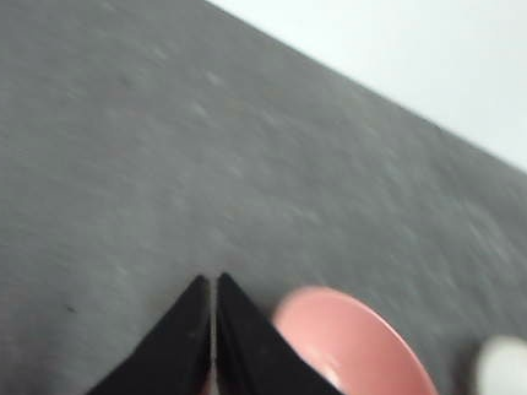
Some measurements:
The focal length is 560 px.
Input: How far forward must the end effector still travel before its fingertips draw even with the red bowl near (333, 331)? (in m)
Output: The red bowl: 0.197 m.
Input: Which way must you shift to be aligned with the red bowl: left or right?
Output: Right!
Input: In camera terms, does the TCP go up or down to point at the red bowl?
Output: Move down in the image.
